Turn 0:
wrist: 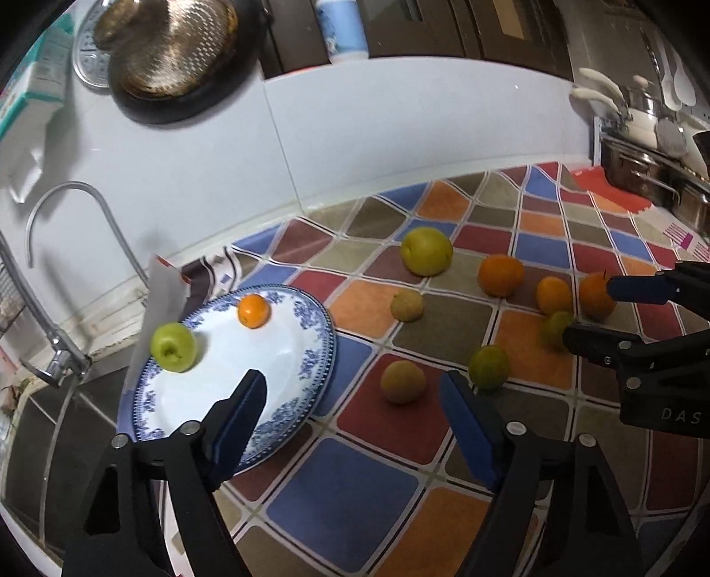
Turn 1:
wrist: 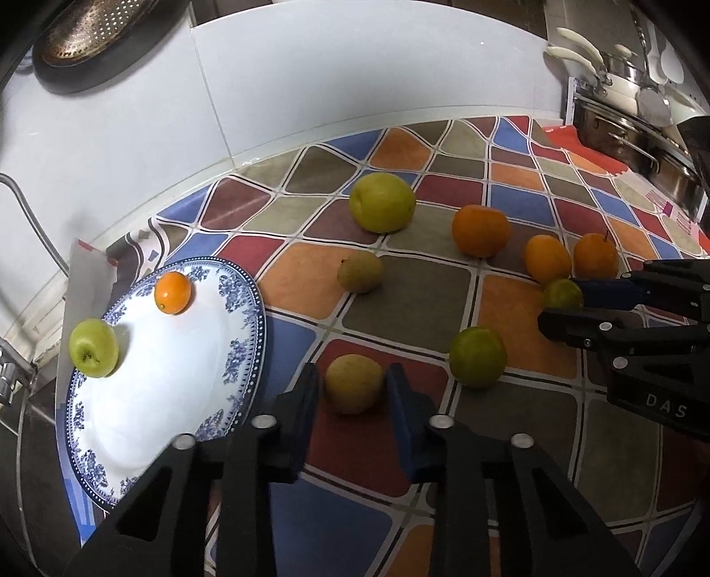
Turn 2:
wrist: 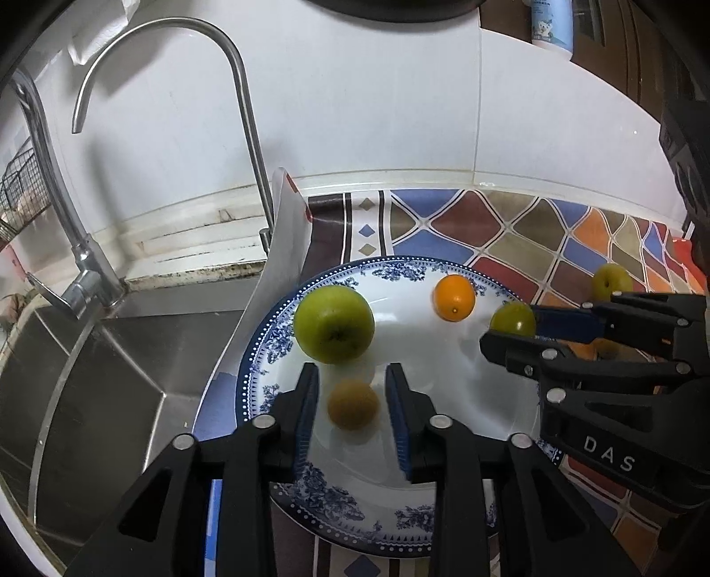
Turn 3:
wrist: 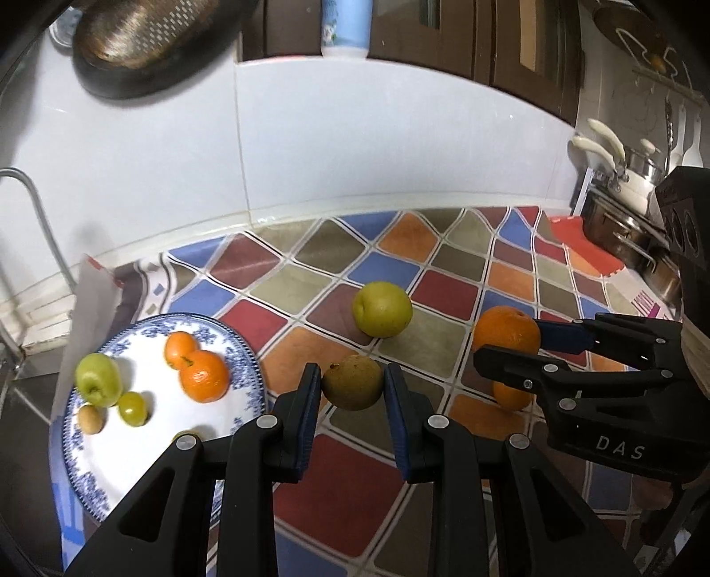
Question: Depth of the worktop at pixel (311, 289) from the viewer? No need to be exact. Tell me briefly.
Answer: Depth: 29 cm.

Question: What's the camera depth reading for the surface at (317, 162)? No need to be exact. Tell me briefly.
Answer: About 30 cm from the camera.

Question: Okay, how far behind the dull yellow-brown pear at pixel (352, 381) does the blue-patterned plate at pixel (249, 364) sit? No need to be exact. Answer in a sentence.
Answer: The blue-patterned plate at pixel (249, 364) sits 9 cm further back.

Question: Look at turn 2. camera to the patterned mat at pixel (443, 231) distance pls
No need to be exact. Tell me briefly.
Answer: Roughly 29 cm.

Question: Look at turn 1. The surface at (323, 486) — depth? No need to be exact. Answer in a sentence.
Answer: It's roughly 10 cm from the lens.

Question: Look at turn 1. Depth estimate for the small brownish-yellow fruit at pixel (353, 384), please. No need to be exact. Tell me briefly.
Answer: 11 cm from the camera.

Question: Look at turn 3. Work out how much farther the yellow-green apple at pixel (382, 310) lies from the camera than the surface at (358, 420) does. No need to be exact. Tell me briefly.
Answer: 3 cm, approximately.

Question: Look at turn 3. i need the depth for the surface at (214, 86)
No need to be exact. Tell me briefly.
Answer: Around 20 cm.

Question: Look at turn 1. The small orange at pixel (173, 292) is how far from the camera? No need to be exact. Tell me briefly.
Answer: Roughly 18 cm.

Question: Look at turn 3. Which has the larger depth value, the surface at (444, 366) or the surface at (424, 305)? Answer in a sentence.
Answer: I'd go with the surface at (424, 305).

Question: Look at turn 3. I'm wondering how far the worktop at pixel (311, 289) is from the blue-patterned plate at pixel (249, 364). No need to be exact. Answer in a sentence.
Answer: I get 12 cm.

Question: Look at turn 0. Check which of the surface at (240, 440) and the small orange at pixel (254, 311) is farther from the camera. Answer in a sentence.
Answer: The farther one is the small orange at pixel (254, 311).

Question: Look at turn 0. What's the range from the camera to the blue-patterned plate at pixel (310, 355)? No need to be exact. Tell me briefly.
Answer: Estimated at 21 cm.

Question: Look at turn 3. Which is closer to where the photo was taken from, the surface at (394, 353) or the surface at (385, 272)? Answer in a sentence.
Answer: The surface at (394, 353) is nearer the lens.

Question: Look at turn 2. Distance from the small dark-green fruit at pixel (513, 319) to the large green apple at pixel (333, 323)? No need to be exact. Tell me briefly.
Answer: Around 10 cm.

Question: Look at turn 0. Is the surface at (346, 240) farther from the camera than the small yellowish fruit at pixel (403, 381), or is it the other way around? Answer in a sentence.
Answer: The more distant is the surface at (346, 240).

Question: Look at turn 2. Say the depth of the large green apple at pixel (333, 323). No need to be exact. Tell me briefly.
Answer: Close to 15 cm.

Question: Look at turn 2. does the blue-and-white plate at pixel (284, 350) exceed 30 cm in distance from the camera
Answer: No.

